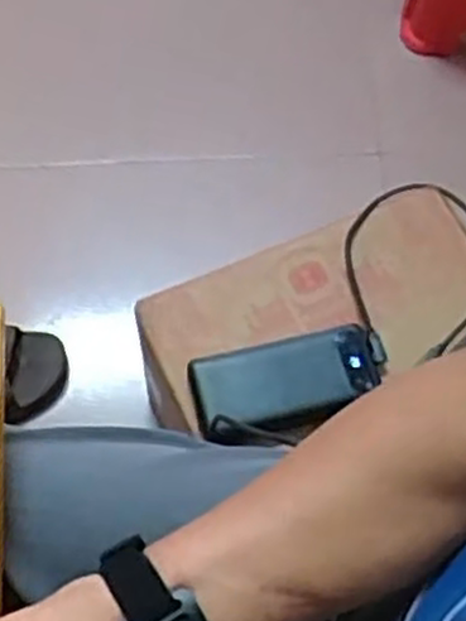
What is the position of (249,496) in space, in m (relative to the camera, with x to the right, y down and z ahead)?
(0.008, 0.087, 0.431)

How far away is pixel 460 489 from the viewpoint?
42.2cm

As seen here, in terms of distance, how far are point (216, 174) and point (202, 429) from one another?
1.578ft

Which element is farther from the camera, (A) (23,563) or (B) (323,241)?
(B) (323,241)

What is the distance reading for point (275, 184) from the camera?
115.4 cm

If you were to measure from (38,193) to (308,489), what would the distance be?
0.811m

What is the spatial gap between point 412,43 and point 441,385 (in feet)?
2.701

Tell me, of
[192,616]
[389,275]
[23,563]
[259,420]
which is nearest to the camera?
[192,616]

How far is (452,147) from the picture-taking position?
114.3 cm

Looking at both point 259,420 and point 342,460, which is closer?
point 342,460

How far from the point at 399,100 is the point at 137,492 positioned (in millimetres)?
745

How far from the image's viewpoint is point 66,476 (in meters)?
0.545

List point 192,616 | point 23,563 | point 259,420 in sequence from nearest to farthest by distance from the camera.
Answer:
1. point 192,616
2. point 23,563
3. point 259,420

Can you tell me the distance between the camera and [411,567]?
423 mm

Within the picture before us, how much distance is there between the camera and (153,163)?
1132 millimetres

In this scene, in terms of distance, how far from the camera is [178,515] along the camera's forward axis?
54.5 centimetres

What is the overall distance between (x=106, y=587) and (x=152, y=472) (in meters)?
0.147

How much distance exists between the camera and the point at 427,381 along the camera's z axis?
44.0 centimetres

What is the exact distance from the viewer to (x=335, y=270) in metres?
0.835

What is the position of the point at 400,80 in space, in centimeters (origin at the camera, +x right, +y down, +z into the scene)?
(20.6, -28.2, 114.6)

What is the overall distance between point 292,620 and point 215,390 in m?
0.357

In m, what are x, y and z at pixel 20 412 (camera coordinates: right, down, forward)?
(-0.222, 0.107, 0.978)
